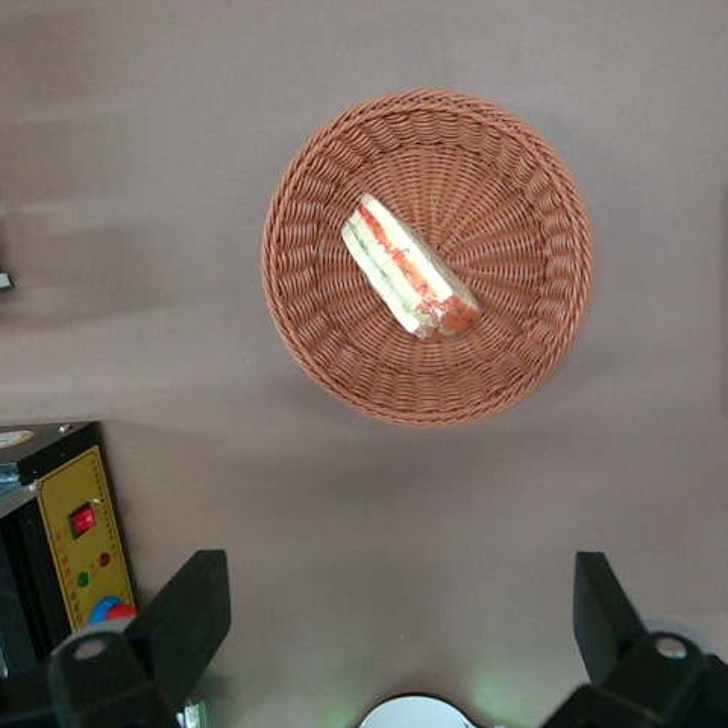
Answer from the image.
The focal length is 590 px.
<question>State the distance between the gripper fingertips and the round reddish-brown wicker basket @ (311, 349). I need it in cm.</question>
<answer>40.9 cm</answer>
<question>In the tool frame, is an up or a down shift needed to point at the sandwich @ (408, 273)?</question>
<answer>up</answer>
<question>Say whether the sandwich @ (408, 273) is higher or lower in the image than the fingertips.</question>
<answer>higher</answer>
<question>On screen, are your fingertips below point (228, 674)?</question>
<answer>no</answer>
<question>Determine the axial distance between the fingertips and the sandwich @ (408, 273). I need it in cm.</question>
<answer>32.4 cm</answer>
